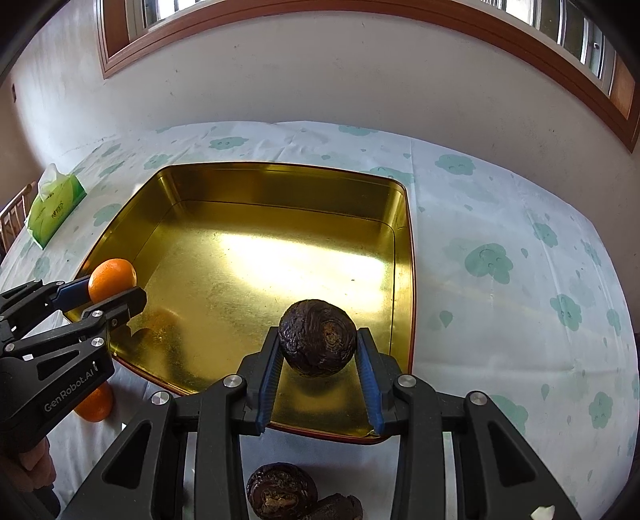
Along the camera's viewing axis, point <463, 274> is 18.5 centimeters out.
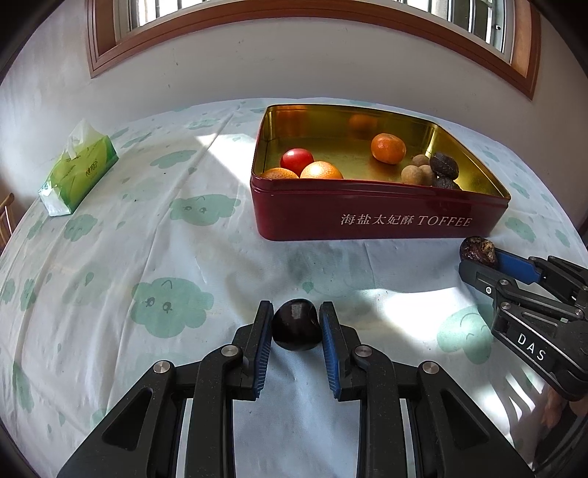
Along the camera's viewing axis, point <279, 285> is 14.1 centimeters out.
